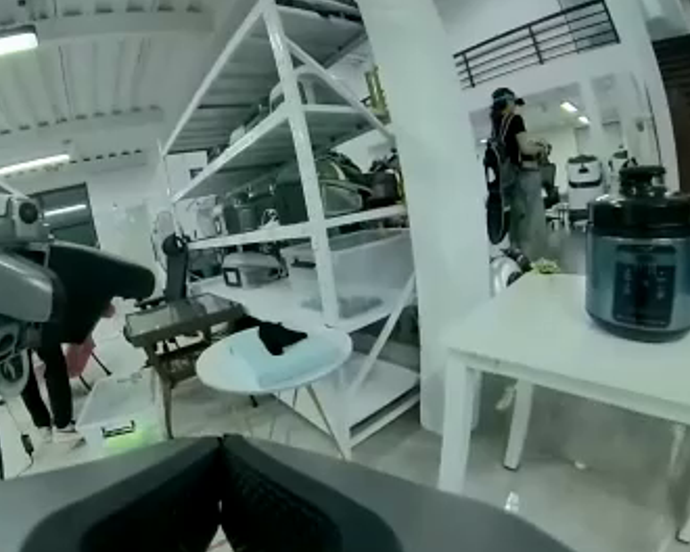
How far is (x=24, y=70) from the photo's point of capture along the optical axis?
148.7 cm

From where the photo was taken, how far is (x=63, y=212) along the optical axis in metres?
3.604

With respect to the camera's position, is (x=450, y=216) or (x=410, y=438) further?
(x=410, y=438)

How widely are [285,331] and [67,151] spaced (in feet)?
15.130

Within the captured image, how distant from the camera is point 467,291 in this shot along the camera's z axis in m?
1.358

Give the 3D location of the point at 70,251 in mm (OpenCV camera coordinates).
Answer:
(-207, -21, 181)

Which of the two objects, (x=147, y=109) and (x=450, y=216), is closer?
(x=450, y=216)

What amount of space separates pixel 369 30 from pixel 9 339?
1.566 meters

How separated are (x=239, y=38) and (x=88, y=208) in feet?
14.961

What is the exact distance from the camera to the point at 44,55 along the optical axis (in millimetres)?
1504

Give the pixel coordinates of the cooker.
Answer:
[642,264]

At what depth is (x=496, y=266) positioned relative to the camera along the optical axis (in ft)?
5.221

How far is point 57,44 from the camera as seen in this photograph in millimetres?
1320

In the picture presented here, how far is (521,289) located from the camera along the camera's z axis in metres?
0.967

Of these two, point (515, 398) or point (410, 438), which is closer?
point (410, 438)

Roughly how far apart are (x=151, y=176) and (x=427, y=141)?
4920mm

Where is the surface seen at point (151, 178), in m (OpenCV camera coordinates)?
(-3.130, -1.711, 4.499)

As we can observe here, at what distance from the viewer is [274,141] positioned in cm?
142.4
